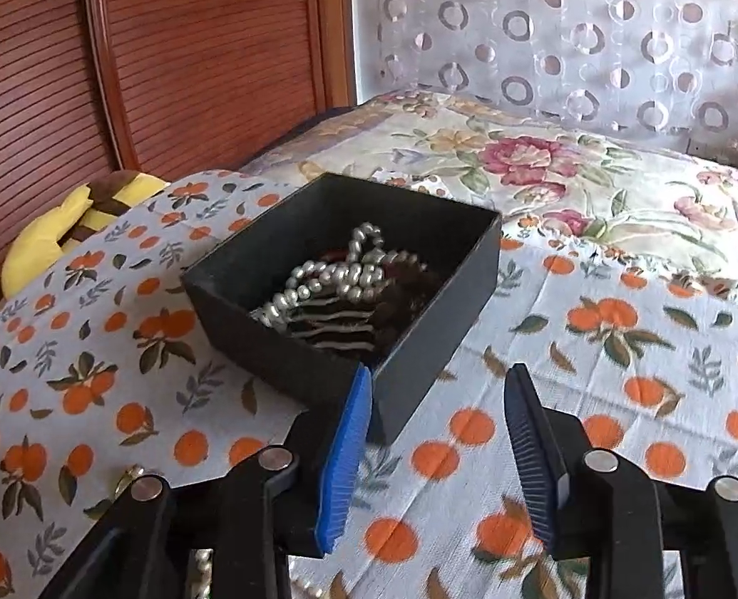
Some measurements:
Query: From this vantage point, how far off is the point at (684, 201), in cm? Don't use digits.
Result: Eighty-one centimetres.
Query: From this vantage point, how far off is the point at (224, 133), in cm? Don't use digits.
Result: One hundred six centimetres.
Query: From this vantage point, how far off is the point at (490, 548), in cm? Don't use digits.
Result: Fifteen centimetres.
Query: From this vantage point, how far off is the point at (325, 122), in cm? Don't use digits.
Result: One hundred twenty-one centimetres.
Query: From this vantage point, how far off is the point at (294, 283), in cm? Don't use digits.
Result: Twenty-seven centimetres.
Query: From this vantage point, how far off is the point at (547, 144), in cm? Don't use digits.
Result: One hundred seven centimetres.
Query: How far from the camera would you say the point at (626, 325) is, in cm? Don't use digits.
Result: Twenty-three centimetres.
